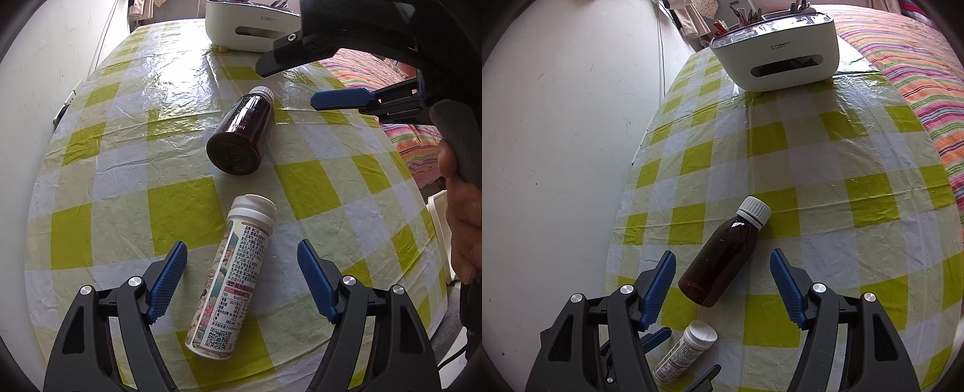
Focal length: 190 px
camera depth of the white organiser box at (778, 57) = 7.7 inches
line length the brown bottle at (721, 259) to the white tube at (685, 353) = 4.4 inches
the brown bottle at (721, 259) distance from lens = 6.3 inches
est. distance the point at (675, 182) to the white organiser box at (778, 57) = 10.0 inches
3D dist the point at (758, 168) to the point at (595, 71) = 28.7 inches
nearer item, the white tube at (685, 353) vs the point at (776, 164) = The white tube at (685, 353)
the point at (786, 254) range from camera = 6.6 inches
